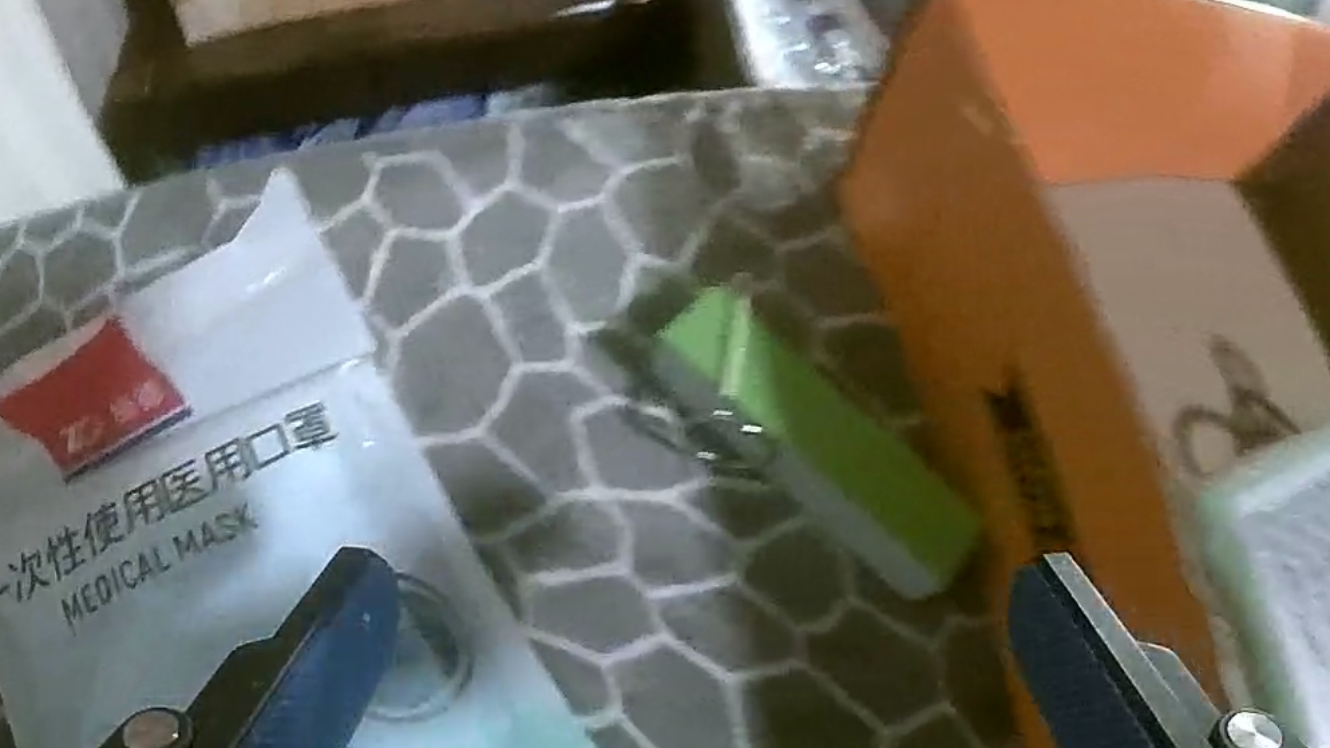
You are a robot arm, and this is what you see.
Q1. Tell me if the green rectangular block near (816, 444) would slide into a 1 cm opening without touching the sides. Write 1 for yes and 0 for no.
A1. 0

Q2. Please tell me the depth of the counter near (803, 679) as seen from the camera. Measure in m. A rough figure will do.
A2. Approx. 0.20 m.

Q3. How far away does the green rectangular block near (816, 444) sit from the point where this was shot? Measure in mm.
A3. Approx. 204 mm.

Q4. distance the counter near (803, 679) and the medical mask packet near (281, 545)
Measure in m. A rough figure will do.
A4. Approx. 0.13 m.

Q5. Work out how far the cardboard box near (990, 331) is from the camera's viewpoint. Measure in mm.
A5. Approx. 192 mm.

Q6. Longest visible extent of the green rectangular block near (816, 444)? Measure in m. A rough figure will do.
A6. Approx. 0.10 m.

